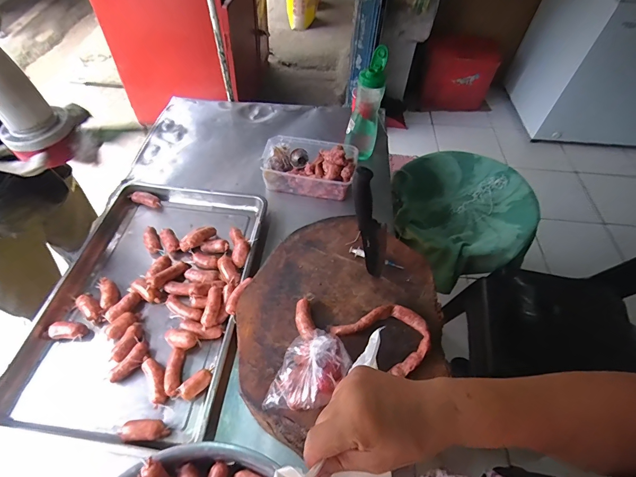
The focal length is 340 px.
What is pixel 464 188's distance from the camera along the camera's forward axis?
1.196m

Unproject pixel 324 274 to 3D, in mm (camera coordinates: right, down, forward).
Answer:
(13, 74, 701)

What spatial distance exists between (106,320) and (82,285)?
130 mm

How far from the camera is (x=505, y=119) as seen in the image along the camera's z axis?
92.84 inches

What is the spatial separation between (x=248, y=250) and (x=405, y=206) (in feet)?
1.839

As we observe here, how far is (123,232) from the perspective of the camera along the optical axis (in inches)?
33.87

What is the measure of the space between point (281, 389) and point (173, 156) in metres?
0.793

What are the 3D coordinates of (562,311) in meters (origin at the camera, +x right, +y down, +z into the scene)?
(0.630, 0.188, 0.887)

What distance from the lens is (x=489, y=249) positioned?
990 mm

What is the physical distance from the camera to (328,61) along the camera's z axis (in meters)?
2.619

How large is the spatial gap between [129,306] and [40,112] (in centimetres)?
41.8

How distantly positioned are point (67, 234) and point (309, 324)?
3.068ft

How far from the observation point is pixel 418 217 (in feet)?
3.665

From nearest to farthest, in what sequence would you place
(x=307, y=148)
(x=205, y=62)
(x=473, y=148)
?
(x=307, y=148) → (x=205, y=62) → (x=473, y=148)

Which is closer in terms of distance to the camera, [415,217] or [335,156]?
[335,156]

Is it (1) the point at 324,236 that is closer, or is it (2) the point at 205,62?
(1) the point at 324,236

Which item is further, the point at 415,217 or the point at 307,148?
the point at 415,217

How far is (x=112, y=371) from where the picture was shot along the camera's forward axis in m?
0.639

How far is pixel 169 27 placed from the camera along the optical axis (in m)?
1.696

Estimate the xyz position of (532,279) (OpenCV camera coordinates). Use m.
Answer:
(0.582, 0.111, 0.933)

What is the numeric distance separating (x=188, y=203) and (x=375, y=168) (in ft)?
1.803

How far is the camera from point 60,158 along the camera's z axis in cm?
43.4

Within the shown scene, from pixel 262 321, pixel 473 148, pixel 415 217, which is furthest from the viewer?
pixel 473 148
